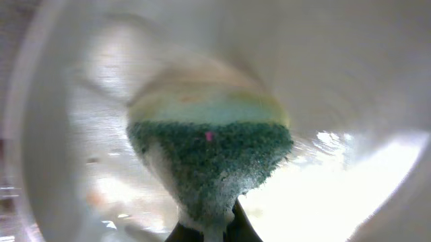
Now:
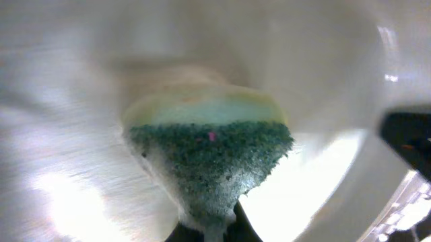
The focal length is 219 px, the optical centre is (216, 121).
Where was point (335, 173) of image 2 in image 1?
[386, 177]
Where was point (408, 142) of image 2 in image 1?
moved
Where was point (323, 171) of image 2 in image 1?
[371, 173]
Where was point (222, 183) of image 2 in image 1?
moved
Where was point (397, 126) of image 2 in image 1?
out of view
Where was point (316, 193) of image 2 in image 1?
[361, 197]
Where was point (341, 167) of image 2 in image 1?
[394, 171]
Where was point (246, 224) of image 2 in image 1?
on the gripper
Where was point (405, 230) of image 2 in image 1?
out of view
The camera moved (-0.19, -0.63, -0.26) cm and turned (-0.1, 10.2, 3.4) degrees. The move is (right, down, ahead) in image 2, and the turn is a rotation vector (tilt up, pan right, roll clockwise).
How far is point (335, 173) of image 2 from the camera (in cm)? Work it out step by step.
Match in image 1: (386, 177)
Lens distortion: small
Corrected for the turn = (386, 177) rotated by (0.1, -10.2, -3.4) degrees = (333, 163)
Parallax in y = 163 − 173 = -10 px
Pixels from centre = 163 − 121 = 42 px
Depth = (focal length × move down − pixels from centre × move ahead) ÷ parallax = (219 × (-0.63) − 42 × (-0.26)) ÷ (-10) = (-137.97 − (-10.92)) ÷ (-10) = -127.05 ÷ (-10) = 12.7 cm
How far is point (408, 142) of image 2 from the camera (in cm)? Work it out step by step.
Match in image 1: it moved, so can't triangulate
Estimated depth ≈ 10.9 cm
